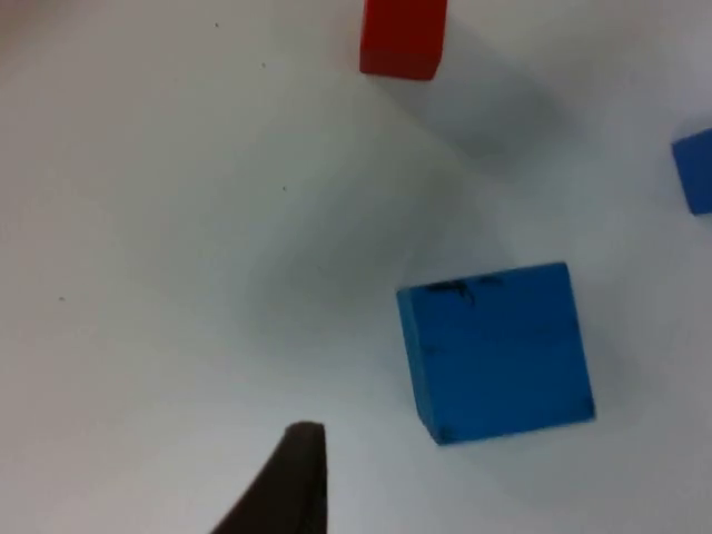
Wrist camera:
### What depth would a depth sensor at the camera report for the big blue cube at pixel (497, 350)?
around 20.7 centimeters

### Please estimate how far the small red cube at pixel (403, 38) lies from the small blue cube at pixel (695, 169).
around 11.7 centimeters

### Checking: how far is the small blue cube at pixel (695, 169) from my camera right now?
around 24.9 centimeters

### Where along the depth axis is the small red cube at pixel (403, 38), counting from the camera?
around 23.2 centimeters

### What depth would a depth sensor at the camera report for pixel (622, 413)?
around 25.8 centimeters

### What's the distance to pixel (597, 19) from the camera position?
around 26.5 centimeters

